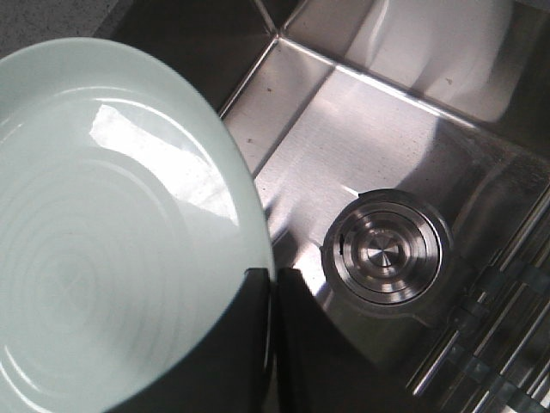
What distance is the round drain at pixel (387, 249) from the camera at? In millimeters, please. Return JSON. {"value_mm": 428}
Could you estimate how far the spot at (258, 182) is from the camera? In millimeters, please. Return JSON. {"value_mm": 512}
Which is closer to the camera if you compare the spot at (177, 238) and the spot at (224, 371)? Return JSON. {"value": "spot at (224, 371)"}
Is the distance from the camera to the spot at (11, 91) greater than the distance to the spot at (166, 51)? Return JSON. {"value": false}
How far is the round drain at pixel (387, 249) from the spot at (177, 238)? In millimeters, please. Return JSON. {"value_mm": 318}
